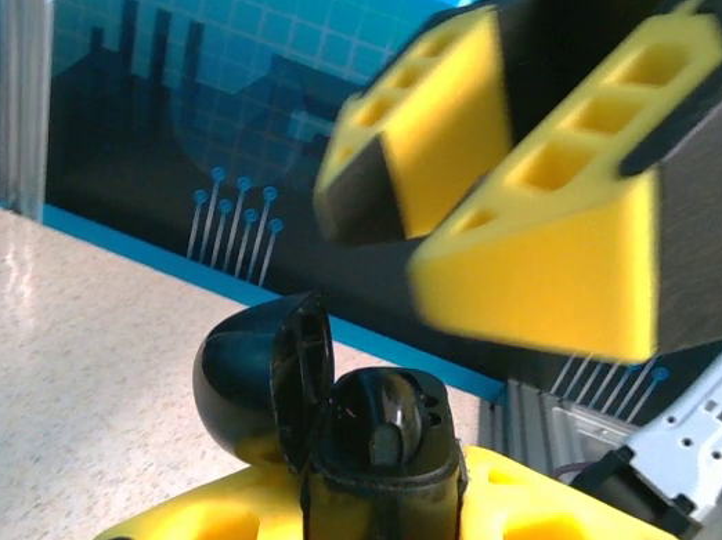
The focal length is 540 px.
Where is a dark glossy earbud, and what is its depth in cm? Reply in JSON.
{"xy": [266, 365], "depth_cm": 6.8}
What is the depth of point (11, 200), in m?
0.75
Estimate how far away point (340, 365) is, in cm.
64.2
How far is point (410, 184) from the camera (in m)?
0.13
